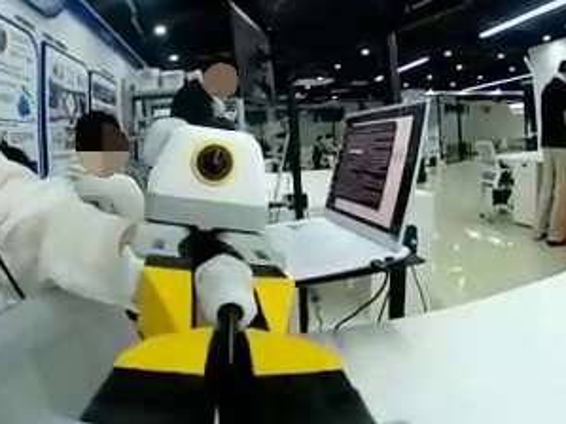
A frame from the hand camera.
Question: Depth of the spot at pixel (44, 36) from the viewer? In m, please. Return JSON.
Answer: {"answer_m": 2.15}

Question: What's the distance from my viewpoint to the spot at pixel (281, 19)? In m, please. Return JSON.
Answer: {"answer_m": 0.83}

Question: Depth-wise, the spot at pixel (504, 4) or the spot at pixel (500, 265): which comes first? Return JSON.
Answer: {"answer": "spot at pixel (500, 265)"}

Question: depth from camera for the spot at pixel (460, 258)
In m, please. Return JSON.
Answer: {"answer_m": 3.15}

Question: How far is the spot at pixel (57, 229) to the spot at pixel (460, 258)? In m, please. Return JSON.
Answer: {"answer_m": 3.34}

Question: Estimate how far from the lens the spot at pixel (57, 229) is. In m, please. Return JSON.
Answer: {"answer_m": 0.31}

